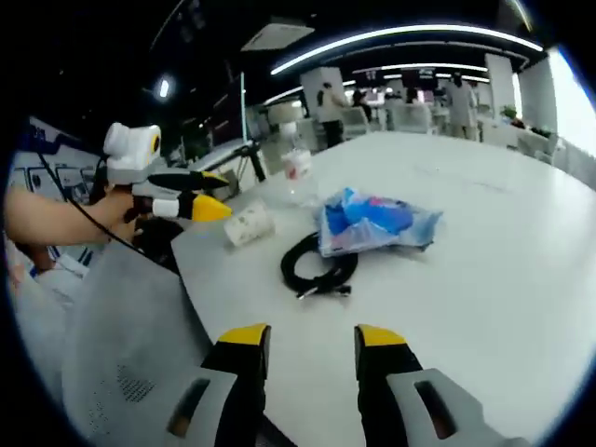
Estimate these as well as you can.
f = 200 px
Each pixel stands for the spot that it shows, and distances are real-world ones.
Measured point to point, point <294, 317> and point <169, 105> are 482.0 centimetres apart.
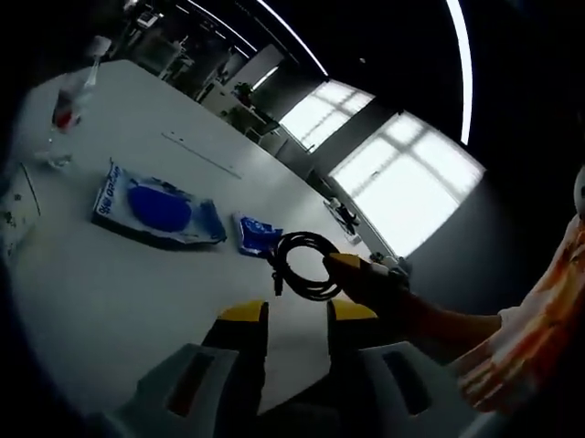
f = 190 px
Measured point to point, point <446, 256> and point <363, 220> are 123.2 centimetres apart.
